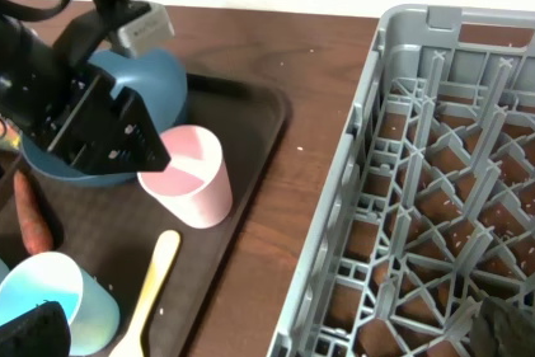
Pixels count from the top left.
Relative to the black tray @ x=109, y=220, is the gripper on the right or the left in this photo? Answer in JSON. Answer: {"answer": "right"}
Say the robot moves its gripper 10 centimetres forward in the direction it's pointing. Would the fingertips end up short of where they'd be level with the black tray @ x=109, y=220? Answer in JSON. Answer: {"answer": true}
